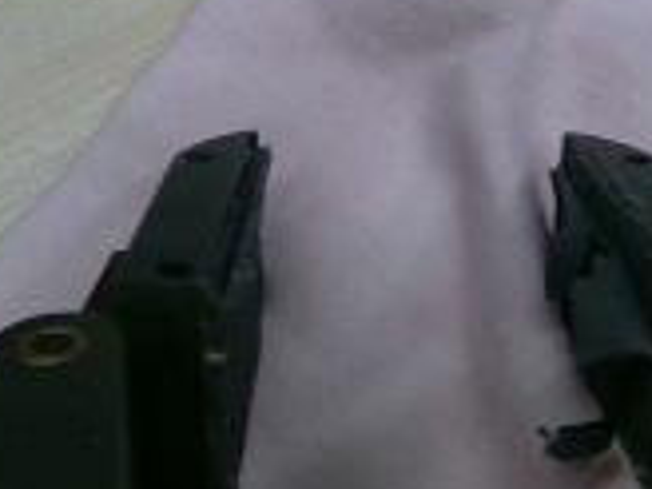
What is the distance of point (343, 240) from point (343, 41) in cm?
3.2

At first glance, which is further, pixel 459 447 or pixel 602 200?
pixel 459 447

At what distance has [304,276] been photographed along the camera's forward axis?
0.108 m

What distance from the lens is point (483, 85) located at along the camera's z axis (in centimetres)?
12.0

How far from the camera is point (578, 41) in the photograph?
122 mm

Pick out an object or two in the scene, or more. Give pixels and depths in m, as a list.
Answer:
- pink sock (490,85): 0.120 m

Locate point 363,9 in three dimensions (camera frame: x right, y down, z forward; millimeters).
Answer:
(6, -35, 124)

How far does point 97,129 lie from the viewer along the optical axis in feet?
0.395

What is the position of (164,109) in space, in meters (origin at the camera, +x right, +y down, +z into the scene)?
(-0.023, -0.019, 0.120)

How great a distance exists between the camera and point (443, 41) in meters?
0.123

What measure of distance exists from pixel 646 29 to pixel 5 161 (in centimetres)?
9.3

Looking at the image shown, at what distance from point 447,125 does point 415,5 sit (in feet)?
0.063

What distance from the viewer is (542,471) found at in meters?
0.105

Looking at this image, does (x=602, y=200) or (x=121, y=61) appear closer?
(x=602, y=200)

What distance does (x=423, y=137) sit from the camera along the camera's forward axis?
0.120 metres

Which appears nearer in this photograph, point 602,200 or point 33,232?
point 602,200

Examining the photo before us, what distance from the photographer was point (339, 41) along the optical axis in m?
0.123
